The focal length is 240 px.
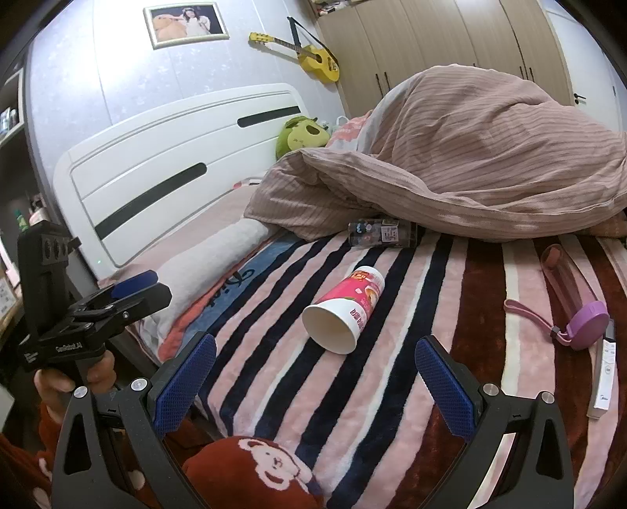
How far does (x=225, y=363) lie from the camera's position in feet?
1.16

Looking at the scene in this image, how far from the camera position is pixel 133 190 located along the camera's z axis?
2.201ft

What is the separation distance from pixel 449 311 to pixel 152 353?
0.64m

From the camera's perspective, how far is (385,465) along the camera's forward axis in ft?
0.58

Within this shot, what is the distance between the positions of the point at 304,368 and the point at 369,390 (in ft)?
0.32

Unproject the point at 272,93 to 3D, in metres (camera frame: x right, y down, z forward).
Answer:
(-0.245, -1.033, 1.150)

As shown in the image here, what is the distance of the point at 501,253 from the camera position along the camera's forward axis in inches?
13.86

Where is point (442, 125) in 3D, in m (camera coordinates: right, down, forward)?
(0.268, -0.295, 0.386)

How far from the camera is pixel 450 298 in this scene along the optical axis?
12.41 inches

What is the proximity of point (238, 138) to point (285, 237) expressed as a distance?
708 millimetres

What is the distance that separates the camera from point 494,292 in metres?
0.29

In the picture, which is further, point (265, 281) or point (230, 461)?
point (265, 281)

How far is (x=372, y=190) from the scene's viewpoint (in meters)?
0.44

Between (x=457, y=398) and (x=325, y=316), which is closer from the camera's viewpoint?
(x=457, y=398)

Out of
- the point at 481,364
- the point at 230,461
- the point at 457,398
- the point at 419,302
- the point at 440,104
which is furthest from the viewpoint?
the point at 440,104

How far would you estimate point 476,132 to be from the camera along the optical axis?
0.32 m

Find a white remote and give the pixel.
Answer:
[604,376]

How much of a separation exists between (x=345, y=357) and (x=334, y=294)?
0.288ft
